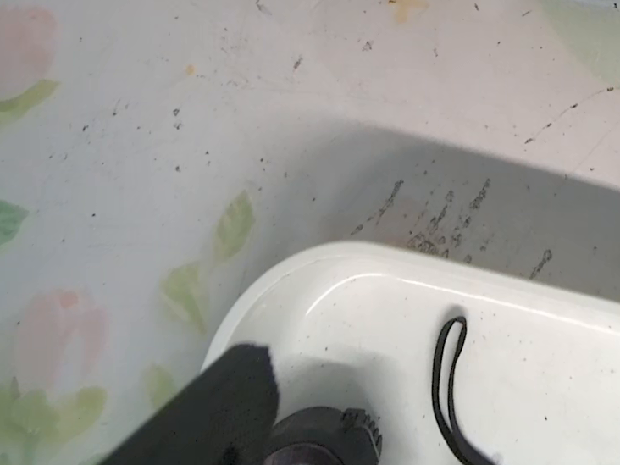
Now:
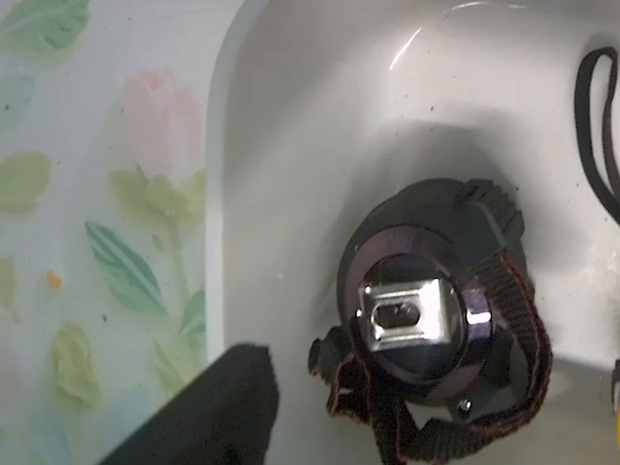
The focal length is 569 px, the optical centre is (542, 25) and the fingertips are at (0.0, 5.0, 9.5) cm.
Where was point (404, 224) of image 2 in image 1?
[303, 443]
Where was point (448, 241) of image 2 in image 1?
[338, 459]
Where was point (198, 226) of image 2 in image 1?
[64, 444]
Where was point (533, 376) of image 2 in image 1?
out of view
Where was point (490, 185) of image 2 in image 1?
[364, 413]
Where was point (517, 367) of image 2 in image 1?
out of view
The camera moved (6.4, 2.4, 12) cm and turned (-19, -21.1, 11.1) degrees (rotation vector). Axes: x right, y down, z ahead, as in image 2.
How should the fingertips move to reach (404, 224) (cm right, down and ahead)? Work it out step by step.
Match in image 1: (303, 443)
Lens distortion: small
Without the rotation = (303, 443) rotated by (19, 21.1, -11.1) degrees = (594, 200)
Shift in x = 594 - 404 = 190 px
Pixels from centre = 594 - 542 = 52 px
Depth = (focal length * move right - pixels from centre * move ahead) / shift = (569 * 6.4 - 52 * 12) / 190 = (3641.6 - 624) / 190 = 3017.6 / 190 = 15.9 cm
Right of the camera ≈ -3.8 cm
Down from the camera ≈ 5.2 cm
Offset = (right, down, depth) - fingertips = (-3.8, 5.2, 15.9) - (0.0, 5.0, 9.5) = (-3.8, 0.2, 6.4) cm
Would the fingertips close on that exact spot? no
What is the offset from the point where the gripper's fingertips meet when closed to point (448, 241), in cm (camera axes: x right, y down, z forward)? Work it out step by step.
Match in image 1: (338, 459)
Lens distortion: small
Without the rotation = (338, 459) rotated by (19, 21.1, -11.1) degrees = (624, 211)
Shift in x = 624 - 448 = 176 px
Pixels from centre = 624 - 542 = 82 px
Depth = (focal length * move right - pixels from centre * move ahead) / shift = (569 * 6.4 - 82 * 12) / 176 = (3641.6 - 984) / 176 = 2657.6 / 176 = 15.1 cm
Right of the camera ≈ -2.5 cm
Down from the camera ≈ 5.3 cm
Offset = (right, down, depth) - fingertips = (-2.5, 5.3, 15.1) - (0.0, 5.0, 9.5) = (-2.5, 0.3, 5.6) cm
Would the fingertips close on that exact spot? no
